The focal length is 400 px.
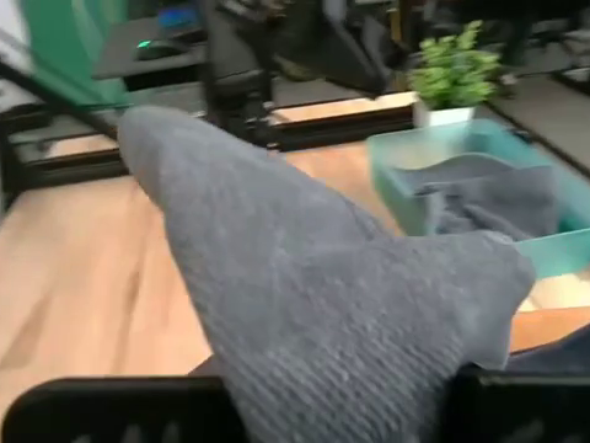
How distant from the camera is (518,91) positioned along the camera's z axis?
3041mm

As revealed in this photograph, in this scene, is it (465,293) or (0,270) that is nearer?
(465,293)

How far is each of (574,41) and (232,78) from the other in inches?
161.36

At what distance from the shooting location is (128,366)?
0.37m

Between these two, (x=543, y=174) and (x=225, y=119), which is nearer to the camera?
(x=543, y=174)

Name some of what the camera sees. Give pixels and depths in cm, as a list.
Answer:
- teal bin (582, 234): 37.2 cm
- folded grey hat (483, 196): 49.3 cm

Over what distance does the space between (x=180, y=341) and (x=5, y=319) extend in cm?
20.8

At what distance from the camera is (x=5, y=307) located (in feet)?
1.47

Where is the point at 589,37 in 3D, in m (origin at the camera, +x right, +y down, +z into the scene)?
(2.597, -1.623, 3.492)

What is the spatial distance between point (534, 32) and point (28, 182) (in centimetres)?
404.4

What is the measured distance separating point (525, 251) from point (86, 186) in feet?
2.08

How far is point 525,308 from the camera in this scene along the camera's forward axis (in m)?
0.39

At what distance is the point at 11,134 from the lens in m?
0.62

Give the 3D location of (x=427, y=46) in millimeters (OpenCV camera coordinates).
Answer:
(194, -258, 585)

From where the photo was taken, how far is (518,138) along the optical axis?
20.63 inches

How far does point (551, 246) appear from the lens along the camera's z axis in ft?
1.24

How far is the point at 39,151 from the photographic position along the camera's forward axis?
68.4 centimetres

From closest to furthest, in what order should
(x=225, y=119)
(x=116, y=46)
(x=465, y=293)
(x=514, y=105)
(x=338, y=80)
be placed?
(x=465, y=293), (x=338, y=80), (x=225, y=119), (x=116, y=46), (x=514, y=105)
